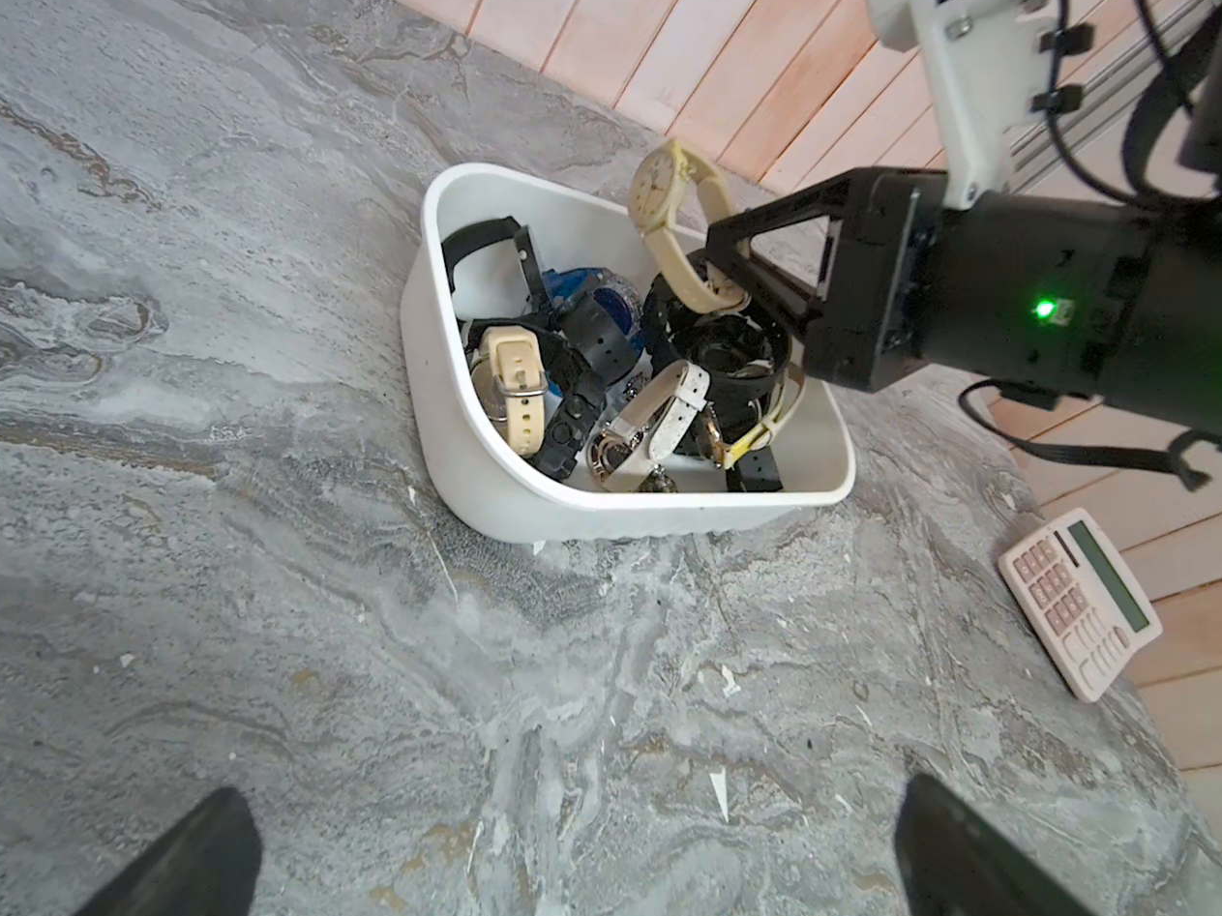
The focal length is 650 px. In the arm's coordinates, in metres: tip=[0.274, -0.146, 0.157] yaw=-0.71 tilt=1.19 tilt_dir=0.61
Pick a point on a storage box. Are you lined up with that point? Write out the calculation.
Storage box: at (518, 501)
Where the gripper would land if it went straight down: (320, 889)
Gap right in the picture ≈ 0.032 m
Gap up in the picture ≈ 0.110 m
Picture right, in the arm's axes = (cos(yaw), sin(yaw)) = (cos(-0.71), sin(-0.71)) = (0.758, -0.652)
Picture up, in the arm's axes = (-sin(yaw), cos(yaw)) = (0.652, 0.758)
Move = gap right × picture right + gap up × picture up = 0.032 × (0.758, -0.652) + 0.110 × (0.652, 0.758) = (0.096, 0.063) m
New position = tip + move = (0.274, -0.146) + (0.096, 0.063) = (0.370, -0.083) m
Length of the move = √(0.096² + 0.063²) = 0.115 m
Lined up (within 0.02 m)? 0.115 ≥ 0.02, so no
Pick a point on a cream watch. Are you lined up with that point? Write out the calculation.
Cream watch: at (658, 184)
Where the gripper would land if it went straight down: (320, 889)
Gap right in the picture ≈ 0.053 m
Gap up in the picture ≈ 0.221 m
Picture right, in the arm's axes = (cos(yaw), sin(yaw)) = (cos(-0.71), sin(-0.71)) = (0.758, -0.652)
Picture up, in the arm's axes = (-sin(yaw), cos(yaw)) = (0.652, 0.758)
Move = gap right × picture right + gap up × picture up = 0.053 × (0.758, -0.652) + 0.221 × (0.652, 0.758) = (0.184, 0.133) m
New position = tip + move = (0.274, -0.146) + (0.184, 0.133) = (0.458, -0.013) m
Length of the move = √(0.184² + 0.133²) = 0.227 m
Lined up (within 0.02 m)? 0.227 ≥ 0.02, so no
